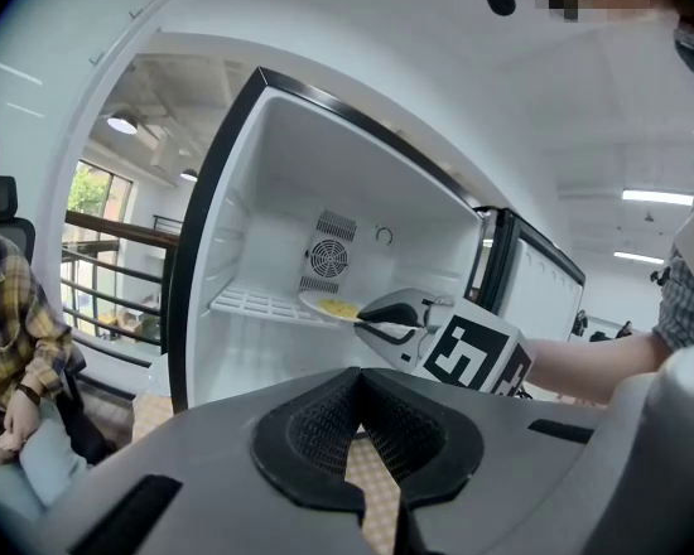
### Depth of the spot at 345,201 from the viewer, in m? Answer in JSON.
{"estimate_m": 0.394}

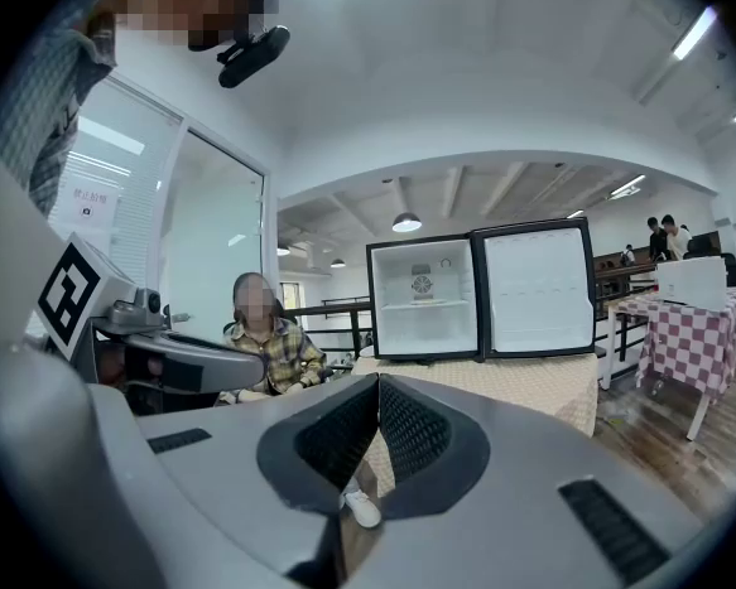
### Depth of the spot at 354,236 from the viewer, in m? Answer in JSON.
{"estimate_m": 4.611}

